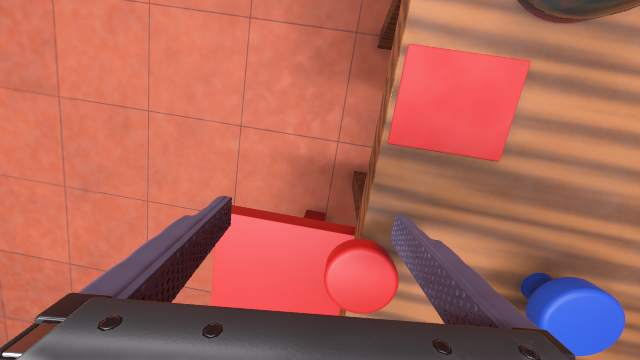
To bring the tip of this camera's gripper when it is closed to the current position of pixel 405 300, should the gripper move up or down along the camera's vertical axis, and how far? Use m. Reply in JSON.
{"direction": "down", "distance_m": 0.081}

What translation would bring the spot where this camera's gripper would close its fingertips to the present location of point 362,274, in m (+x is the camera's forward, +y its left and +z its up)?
(-0.017, -0.037, -0.038)

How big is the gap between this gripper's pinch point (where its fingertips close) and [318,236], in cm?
33.0

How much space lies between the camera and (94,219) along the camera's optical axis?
1.139 metres

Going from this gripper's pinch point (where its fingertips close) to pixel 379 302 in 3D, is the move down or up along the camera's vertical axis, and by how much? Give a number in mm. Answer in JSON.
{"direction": "down", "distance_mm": 60}

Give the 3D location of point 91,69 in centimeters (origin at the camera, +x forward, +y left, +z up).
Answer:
(100.0, 89.1, 43.1)

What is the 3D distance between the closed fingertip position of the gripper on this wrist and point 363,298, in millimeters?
70

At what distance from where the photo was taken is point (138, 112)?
1.020 metres

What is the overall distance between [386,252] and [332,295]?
0.052 m

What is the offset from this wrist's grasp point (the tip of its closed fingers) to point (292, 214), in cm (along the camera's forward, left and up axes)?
(84.7, 10.7, -11.0)

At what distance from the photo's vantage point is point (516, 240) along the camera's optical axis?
219 mm

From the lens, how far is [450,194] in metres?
0.216

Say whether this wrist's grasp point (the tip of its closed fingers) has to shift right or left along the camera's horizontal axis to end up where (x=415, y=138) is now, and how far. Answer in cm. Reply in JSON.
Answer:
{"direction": "right", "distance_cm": 8.2}

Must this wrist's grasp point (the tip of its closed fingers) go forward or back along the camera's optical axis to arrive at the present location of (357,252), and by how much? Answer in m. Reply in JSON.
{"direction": "back", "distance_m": 0.020}

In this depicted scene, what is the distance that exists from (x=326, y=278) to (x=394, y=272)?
0.050 m

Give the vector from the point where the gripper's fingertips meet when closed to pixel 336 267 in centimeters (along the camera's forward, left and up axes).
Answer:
(-1.6, -1.8, -3.3)

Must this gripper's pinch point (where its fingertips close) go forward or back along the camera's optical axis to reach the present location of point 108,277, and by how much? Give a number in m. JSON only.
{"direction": "back", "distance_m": 0.114}

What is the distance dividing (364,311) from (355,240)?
5.4 cm

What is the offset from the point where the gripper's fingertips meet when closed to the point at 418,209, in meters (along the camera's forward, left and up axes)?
(0.015, -0.090, 0.006)

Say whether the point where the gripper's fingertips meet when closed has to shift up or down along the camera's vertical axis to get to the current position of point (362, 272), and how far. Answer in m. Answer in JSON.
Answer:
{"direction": "down", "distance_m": 0.036}
